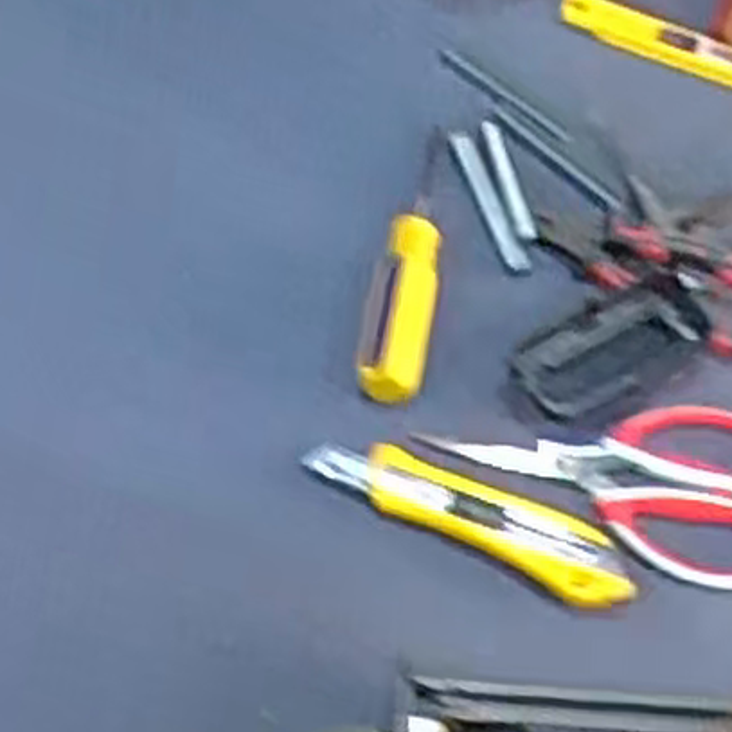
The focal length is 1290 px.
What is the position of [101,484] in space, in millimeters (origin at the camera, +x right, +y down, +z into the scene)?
(-134, 60, 654)

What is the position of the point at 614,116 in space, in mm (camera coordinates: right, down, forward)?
(156, -157, 815)

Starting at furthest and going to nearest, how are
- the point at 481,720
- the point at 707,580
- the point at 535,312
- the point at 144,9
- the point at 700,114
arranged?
the point at 144,9 → the point at 700,114 → the point at 535,312 → the point at 707,580 → the point at 481,720

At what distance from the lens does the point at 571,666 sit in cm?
64.0

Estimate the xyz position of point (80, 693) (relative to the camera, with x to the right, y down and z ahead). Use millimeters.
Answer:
(-138, 157, 615)

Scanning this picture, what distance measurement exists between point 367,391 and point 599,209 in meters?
0.191

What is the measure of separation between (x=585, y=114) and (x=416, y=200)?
13.6 centimetres

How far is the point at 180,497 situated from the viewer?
0.650 metres

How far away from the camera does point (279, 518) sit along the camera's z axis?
0.640m

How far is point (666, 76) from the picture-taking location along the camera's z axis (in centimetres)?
83.1

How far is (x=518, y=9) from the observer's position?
2.827 feet

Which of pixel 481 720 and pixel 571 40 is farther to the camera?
pixel 571 40

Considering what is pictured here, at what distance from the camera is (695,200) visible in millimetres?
762

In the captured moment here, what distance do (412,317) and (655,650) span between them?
21.2 centimetres

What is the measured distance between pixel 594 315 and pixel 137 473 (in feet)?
0.850

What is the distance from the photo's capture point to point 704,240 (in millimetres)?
742

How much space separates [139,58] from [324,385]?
33.7 centimetres

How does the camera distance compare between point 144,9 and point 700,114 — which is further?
point 144,9

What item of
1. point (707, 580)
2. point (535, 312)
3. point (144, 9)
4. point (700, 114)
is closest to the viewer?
point (707, 580)

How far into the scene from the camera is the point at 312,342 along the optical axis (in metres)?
0.710

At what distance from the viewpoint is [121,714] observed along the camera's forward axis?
607 mm

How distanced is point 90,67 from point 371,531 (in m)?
0.434
